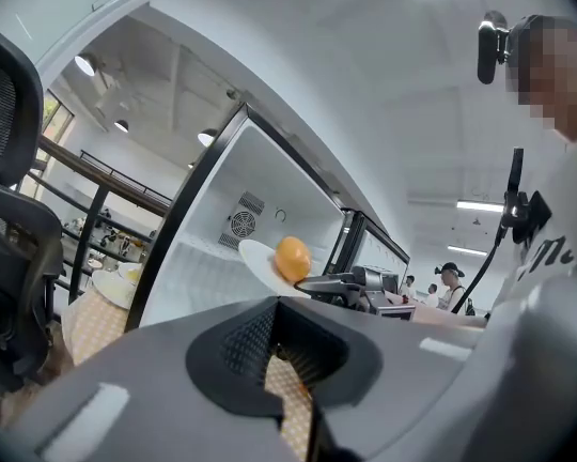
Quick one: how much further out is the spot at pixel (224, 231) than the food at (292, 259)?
around 18.0 cm

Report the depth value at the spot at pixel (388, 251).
around 52.3 cm

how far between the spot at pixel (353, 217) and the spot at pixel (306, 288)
around 27.4 cm

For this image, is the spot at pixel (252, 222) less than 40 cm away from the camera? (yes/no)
no

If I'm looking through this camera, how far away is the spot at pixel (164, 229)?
around 19.0 cm

